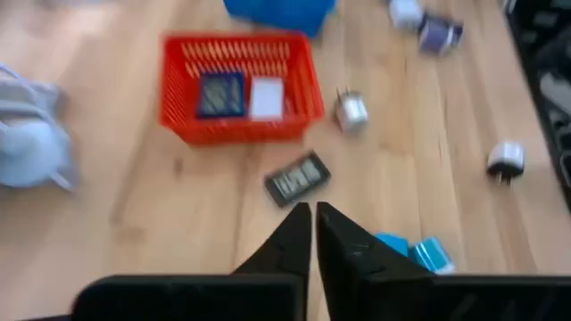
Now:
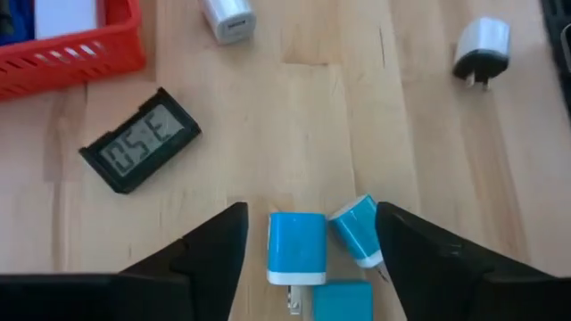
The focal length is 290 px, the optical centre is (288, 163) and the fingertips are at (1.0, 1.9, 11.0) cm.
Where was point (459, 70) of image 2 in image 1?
[490, 170]
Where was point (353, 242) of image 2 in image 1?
[422, 262]
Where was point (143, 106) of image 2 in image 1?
[298, 159]
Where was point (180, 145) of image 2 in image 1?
[314, 185]
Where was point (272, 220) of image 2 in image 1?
[377, 237]
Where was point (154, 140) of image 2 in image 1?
[303, 179]
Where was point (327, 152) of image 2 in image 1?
[404, 207]
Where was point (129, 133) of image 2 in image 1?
[290, 172]
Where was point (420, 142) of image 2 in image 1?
[464, 211]
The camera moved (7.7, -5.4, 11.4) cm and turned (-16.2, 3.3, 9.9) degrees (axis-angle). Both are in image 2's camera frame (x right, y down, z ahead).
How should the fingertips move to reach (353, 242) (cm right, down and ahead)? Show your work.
Same point in image 1: (422, 262)
Lens distortion: small
With the camera's turn undone = (422, 262) rotated by (16.2, -3.3, -9.9) degrees = (404, 154)
Parallax in y = 154 - 242 = -88 px
Pixels from centre = 154 - 163 = -9 px
Depth = (focal length * move down - pixels from centre * move ahead) / parallax = (290 * (-5.4) - (-9) * 11.4) / (-88) = (-1566 - (-102.6)) / (-88) = -1463.4 / (-88) = 16.6 cm
Right of the camera = (x - centre x) * depth / focal length = (353 - 288) * 16.6 / 290 = 3.7 cm
Down from the camera = (y - centre y) * depth / focal length = (242 - 163) * 16.6 / 290 = 4.5 cm
Offset = (right, down, depth) - fingertips = (3.7, 4.5, 16.6) - (1.0, 1.9, 11.0) = (2.7, 2.6, 5.6) cm
Is that point where the fingertips would close? no
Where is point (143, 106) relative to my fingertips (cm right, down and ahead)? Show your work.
Same point in image 1: (298, 159)
Lens distortion: small
With the camera's turn undone = (298, 159) rotated by (16.2, -3.3, -9.9) degrees = (273, 75)
Parallax in x = 273 - 143 = 130 px
Pixels from centre = 273 - 288 = -15 px
Depth = (focal length * move right - pixels from centre * move ahead) / parallax = (290 * 7.7 - (-15) * 11.4) / 130 = (2233 - (-171)) / 130 = 2404 / 130 = 18.5 cm
Right of the camera = (x - centre x) * depth / focal length = (143 - 288) * 18.5 / 290 = -9.2 cm
Down from the camera = (y - centre y) * depth / focal length = (106 - 163) * 18.5 / 290 = -3.6 cm
Offset = (right, down, depth) - fingertips = (-9.2, -3.6, 18.5) - (1.0, 1.9, 11.0) = (-10.2, -5.5, 7.5) cm
Is that point where the fingertips would close? no
